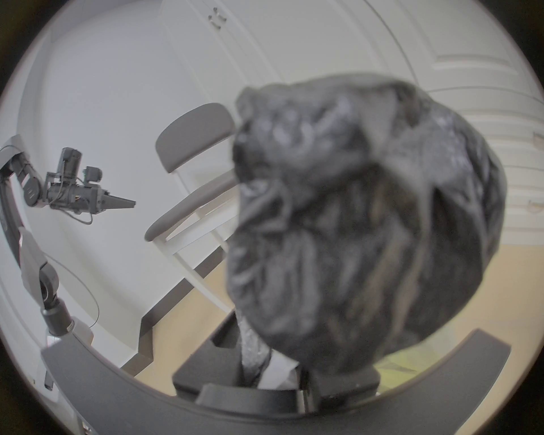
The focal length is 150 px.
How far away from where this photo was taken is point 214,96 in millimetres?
557

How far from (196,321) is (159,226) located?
54.3cm

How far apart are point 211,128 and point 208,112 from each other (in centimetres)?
8.3

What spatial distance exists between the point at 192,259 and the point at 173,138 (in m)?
0.68

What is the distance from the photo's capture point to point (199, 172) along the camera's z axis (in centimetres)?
84.0

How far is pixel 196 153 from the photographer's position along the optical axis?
22.92 inches

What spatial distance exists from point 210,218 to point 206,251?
2.103 ft

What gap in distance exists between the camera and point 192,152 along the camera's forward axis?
0.57 metres

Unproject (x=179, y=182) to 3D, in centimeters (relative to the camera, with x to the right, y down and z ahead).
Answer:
(-43.6, -16.7, 61.7)

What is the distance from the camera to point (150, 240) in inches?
11.77

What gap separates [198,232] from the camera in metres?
0.34

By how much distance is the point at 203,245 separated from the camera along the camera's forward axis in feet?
2.84

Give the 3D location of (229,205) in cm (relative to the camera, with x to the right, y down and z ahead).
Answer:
(-9.8, -2.9, 33.7)

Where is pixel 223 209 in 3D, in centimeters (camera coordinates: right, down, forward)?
(-11.3, -2.0, 33.6)

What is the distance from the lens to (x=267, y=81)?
39.2cm

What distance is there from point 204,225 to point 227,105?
1.855ft

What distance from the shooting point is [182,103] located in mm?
623
